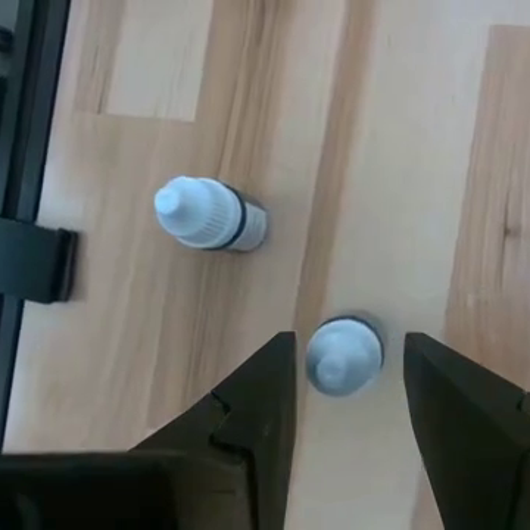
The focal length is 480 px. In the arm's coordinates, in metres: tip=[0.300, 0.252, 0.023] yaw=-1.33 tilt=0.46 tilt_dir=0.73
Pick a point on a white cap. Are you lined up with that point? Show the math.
White cap: at (343, 348)
Spot straight below the gripper: (351, 349)
Offset right in the image ≈ -0.001 m
Offset up in the image ≈ 0.000 m
Image right, in the arm's axes = (cos(yaw), sin(yaw)) = (cos(-1.33), sin(-1.33)) = (0.238, -0.971)
Image up, in the arm's axes = (-sin(yaw), cos(yaw)) = (0.971, 0.238)
Move = offset right · image right + offset up · image up = -0.001 · (0.238, -0.971) + 0.000 · (0.971, 0.238) = (0.000, 0.001) m
Goal = tip + move = (0.300, 0.252) + (0.000, 0.001) = (0.300, 0.253) m
Length of the move = √(0.000² + 0.001²) = 0.001 m
Lined up (within 0.02 m)? 0.001 < 0.02, so yes
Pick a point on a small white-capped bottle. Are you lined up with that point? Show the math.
Small white-capped bottle: at (209, 215)
Spot straight below the gripper: (351, 349)
Offset right in the image ≈ -0.034 m
Offset up in the image ≈ 0.031 m
Image right, in the arm's axes = (cos(yaw), sin(yaw)) = (cos(-1.33), sin(-1.33)) = (0.238, -0.971)
Image up, in the arm's axes = (-sin(yaw), cos(yaw)) = (0.971, 0.238)
Move = offset right · image right + offset up · image up = -0.034 · (0.238, -0.971) + 0.031 · (0.971, 0.238) = (0.022, 0.040) m
Goal = tip + move = (0.300, 0.252) + (0.022, 0.040) = (0.322, 0.292) m
Length of the move = √(0.022² + 0.040²) = 0.046 m
Lined up (within 0.02 m)? 0.046 ≥ 0.02, so no
